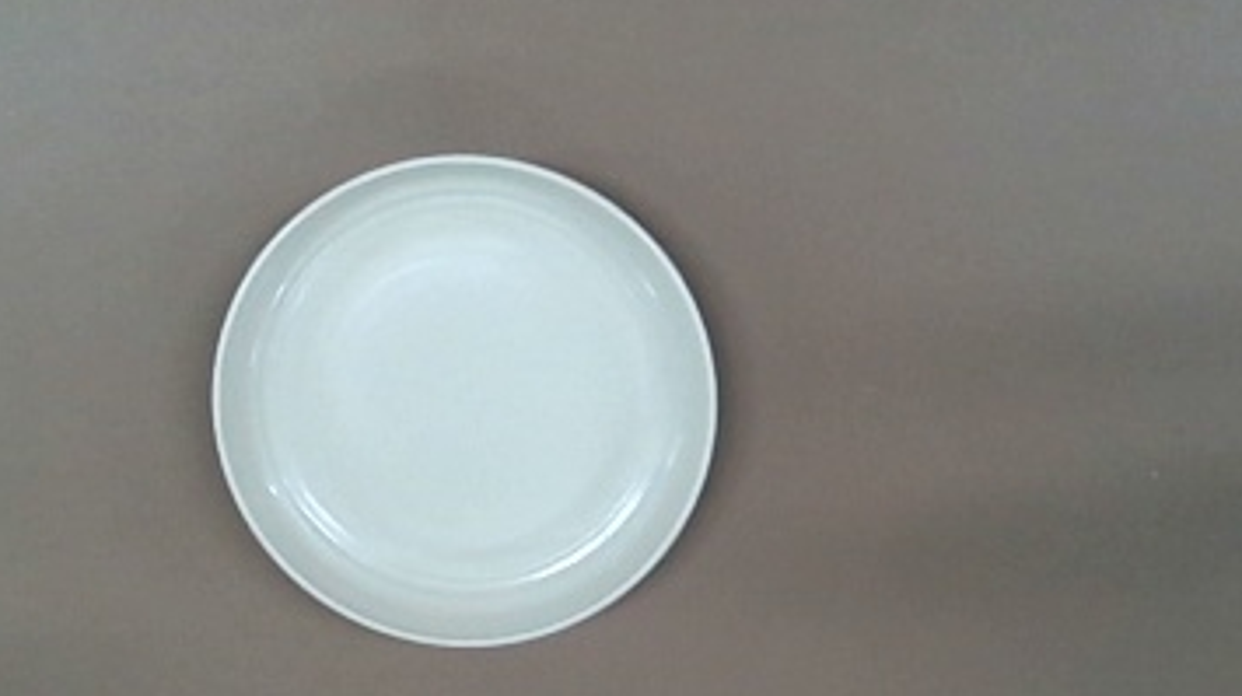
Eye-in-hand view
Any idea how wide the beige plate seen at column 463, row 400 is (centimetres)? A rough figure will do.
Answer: 20 centimetres wide.
